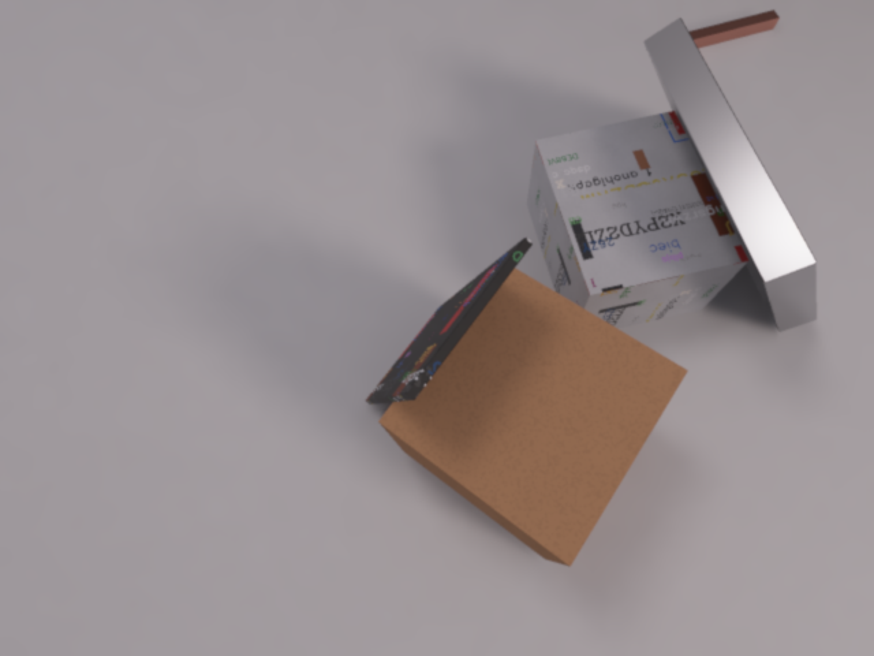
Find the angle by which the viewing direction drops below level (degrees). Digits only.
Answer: 68
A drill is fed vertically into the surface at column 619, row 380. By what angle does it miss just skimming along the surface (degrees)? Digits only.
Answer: 90
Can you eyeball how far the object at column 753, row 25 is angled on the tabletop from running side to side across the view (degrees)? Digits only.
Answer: 14
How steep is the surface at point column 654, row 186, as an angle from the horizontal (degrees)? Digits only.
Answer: 0
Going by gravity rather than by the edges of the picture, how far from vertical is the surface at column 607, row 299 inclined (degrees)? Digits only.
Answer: 0
